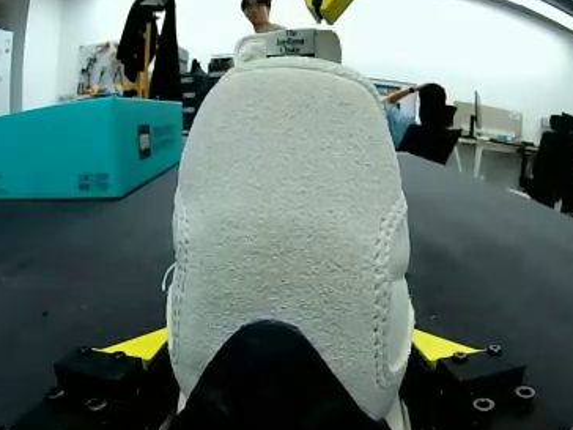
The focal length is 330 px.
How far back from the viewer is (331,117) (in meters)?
0.073

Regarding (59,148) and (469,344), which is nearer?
(469,344)

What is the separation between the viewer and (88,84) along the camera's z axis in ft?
9.536

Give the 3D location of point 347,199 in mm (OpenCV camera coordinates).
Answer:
(13, -3, 71)

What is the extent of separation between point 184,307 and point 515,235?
14.31 inches

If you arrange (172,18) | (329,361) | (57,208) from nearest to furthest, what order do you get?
(329,361)
(57,208)
(172,18)

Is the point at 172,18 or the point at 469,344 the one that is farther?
the point at 172,18

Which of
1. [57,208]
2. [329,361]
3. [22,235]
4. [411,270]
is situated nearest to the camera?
[329,361]

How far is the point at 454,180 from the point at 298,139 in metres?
0.633

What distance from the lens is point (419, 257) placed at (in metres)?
0.261

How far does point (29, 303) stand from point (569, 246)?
494mm

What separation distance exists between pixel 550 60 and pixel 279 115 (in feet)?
15.986

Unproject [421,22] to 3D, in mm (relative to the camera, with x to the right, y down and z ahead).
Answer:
(1414, -2014, 2876)

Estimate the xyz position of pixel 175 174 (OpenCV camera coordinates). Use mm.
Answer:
(-209, -76, 599)

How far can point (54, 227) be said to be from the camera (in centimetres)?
30.7

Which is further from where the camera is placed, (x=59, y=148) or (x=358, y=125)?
(x=59, y=148)

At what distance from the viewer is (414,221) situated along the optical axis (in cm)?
35.6

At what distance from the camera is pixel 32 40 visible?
231.0 cm

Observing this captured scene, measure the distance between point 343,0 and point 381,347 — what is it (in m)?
0.141

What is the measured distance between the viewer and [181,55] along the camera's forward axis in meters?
2.552

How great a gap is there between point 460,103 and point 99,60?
12.587 ft

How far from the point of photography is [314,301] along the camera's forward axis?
67mm

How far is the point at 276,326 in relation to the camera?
6.5 cm
